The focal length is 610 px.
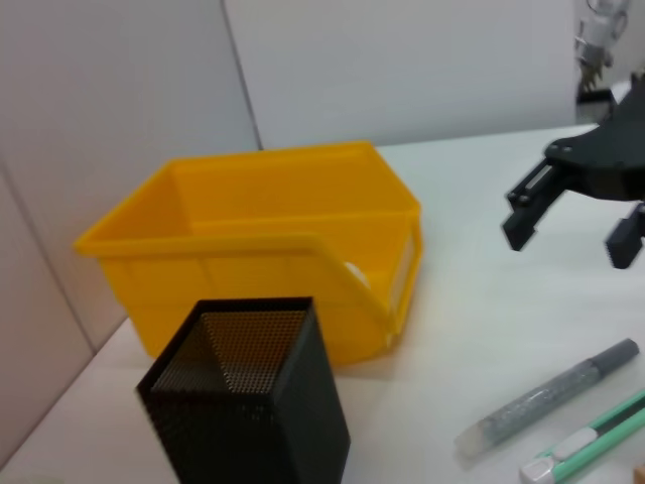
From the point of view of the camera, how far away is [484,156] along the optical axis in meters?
0.685

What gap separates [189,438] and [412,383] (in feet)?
0.544

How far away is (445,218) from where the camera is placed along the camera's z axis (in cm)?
58.6

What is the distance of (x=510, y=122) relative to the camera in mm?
743

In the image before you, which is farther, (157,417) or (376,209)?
(376,209)

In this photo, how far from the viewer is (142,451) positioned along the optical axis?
16.18 inches

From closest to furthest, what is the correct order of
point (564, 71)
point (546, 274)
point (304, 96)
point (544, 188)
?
point (544, 188) < point (546, 274) < point (564, 71) < point (304, 96)

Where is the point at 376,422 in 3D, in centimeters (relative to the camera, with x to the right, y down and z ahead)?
(3.8, 11.2, 38.6)

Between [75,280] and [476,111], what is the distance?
1.630 feet

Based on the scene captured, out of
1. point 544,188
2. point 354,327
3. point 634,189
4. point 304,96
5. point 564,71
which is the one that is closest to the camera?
point 634,189

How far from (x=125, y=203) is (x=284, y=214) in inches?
5.06

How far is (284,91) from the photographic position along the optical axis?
30.92 inches

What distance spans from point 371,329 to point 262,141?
0.491 metres

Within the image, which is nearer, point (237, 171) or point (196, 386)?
point (196, 386)

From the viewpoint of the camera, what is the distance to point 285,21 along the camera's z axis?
73.5 centimetres

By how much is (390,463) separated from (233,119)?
0.516m

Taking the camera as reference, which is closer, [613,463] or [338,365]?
[613,463]

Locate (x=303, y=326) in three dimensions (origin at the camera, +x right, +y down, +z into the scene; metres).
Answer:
(-0.006, 0.041, 0.306)

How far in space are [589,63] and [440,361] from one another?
5.321 ft

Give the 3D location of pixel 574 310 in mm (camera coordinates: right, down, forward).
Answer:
(182, 46, 436)

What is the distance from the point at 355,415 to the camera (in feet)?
1.296

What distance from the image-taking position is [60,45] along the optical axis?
1.616ft

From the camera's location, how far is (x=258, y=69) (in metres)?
0.776
